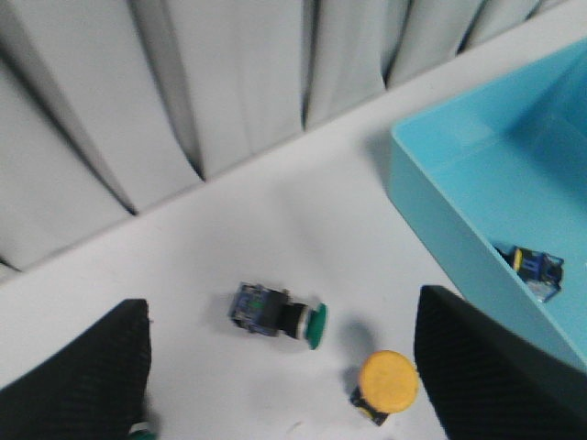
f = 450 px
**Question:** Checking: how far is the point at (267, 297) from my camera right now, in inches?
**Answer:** approximately 15.1 in

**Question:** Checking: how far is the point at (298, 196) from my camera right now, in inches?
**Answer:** approximately 18.5 in

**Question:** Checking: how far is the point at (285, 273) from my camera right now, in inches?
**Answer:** approximately 16.7 in

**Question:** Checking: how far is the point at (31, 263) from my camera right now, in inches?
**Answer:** approximately 17.4 in

